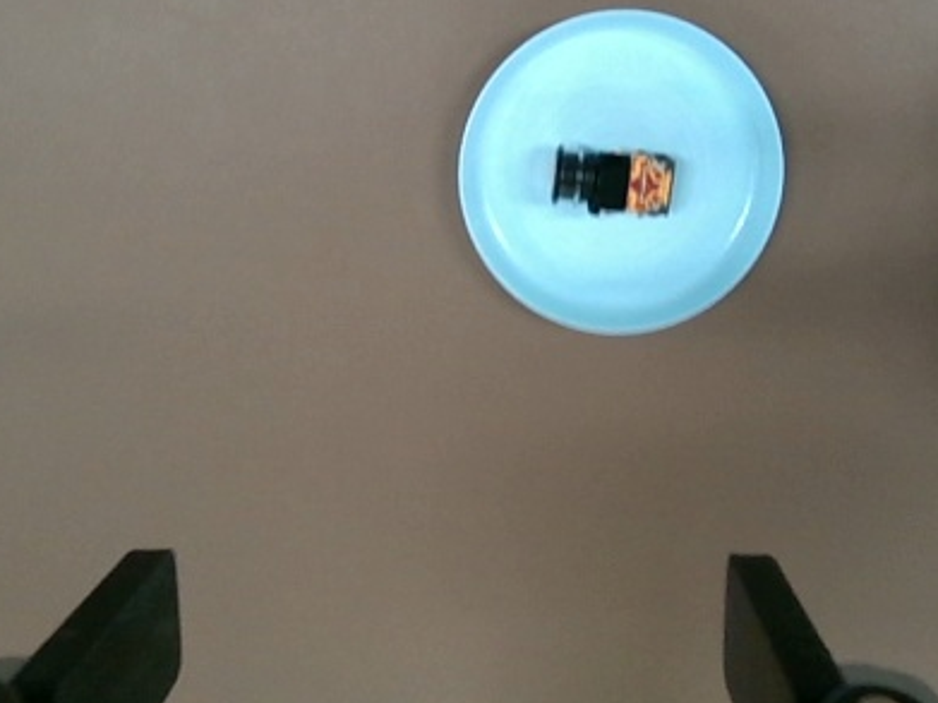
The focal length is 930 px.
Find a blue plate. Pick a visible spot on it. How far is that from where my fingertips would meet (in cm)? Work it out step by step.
Where the fingertips would meet: pixel (452, 604), depth ≈ 16.4 cm
Blue plate: pixel (608, 80), depth ≈ 53.0 cm
Forward = object depth − fingertip depth = 53.0 − 16.4 = 36.6 cm
Right of the fingertips ≈ 6.6 cm
Down from the fingertips ≈ -16.0 cm
Distance = √(forward² + right² + down²) = √(36.6² + 6.6² + (-16.0)²) = 40.5 cm
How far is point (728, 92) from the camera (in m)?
0.529
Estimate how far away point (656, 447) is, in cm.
58.3
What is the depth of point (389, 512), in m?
0.596
